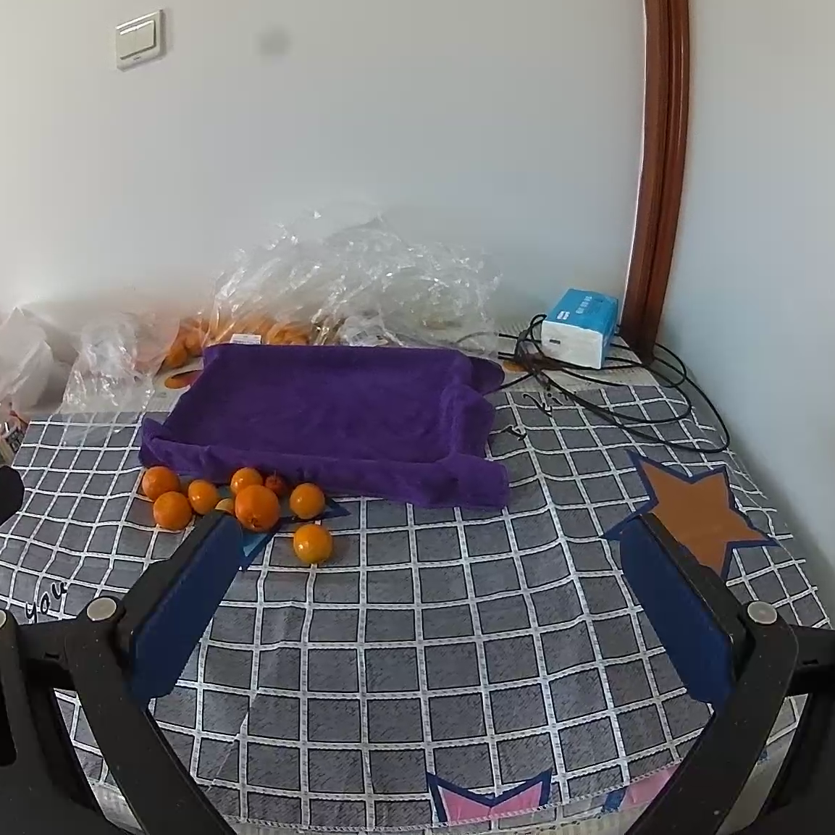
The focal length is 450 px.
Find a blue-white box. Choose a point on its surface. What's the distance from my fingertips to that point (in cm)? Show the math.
Where the fingertips would meet: pixel (435, 510), depth ≈ 12.9 cm
Blue-white box: pixel (577, 329), depth ≈ 57.3 cm
Ahead = object depth − fingertip depth = 57.3 − 12.9 = 44.4 cm
Right of the fingertips ≈ 19.3 cm
Down from the fingertips ≈ -11.3 cm
Total distance = √(ahead² + right² + down²) = √(44.4² + 19.3² + (-11.3)²) = 49.7 cm
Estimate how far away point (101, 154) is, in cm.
50.2
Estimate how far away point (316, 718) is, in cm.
23.7
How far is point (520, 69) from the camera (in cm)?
51.9
